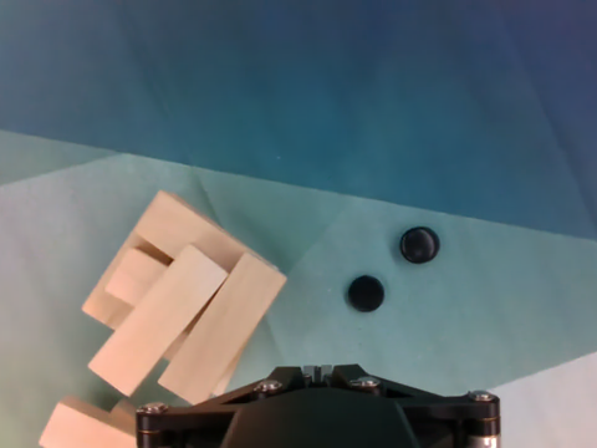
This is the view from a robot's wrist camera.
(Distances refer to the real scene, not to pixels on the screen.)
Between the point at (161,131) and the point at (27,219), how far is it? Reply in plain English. About 9.1 centimetres, straight-line.
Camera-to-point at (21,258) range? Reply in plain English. Looks like 33.1 centimetres.
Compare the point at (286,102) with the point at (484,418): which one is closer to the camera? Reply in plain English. It's the point at (484,418).
